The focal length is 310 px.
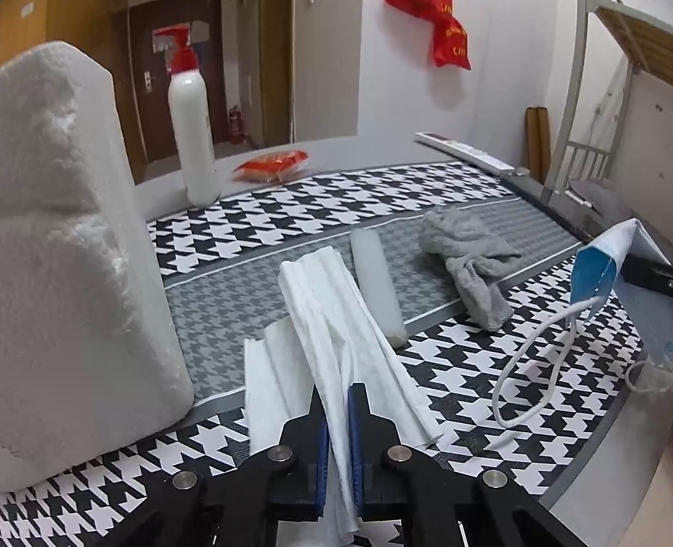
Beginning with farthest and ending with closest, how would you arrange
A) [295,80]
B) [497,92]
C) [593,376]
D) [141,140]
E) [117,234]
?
[141,140] → [295,80] → [497,92] → [593,376] → [117,234]

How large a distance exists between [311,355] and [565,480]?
14.4 centimetres

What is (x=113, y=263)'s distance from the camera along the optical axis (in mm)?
77

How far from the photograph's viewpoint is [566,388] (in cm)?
13.9

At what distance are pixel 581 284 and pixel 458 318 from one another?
88mm

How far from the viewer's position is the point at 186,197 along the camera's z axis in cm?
32.6

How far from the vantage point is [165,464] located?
108 mm

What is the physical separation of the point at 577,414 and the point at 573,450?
2.5cm

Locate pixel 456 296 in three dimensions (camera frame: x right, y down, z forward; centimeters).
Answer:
(8.1, 1.4, 19.9)

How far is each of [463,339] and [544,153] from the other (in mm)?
2373

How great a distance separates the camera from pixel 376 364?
0.417 ft

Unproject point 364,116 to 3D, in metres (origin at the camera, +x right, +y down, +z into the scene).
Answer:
(0.121, -0.711, 1.263)

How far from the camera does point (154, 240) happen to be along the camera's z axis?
0.257 meters

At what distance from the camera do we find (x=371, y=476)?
2.58 inches

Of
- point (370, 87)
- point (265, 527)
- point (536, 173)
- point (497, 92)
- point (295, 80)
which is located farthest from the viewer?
point (536, 173)

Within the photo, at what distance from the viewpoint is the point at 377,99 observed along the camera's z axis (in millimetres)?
1234

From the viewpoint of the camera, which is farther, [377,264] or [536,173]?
[536,173]

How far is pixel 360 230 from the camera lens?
0.792ft

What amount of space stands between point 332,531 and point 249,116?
3.452m

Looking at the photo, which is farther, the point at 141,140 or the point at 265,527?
the point at 141,140

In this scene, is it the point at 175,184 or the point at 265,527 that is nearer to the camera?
the point at 265,527

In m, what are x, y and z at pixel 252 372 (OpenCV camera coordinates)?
(-0.041, 0.048, 0.142)
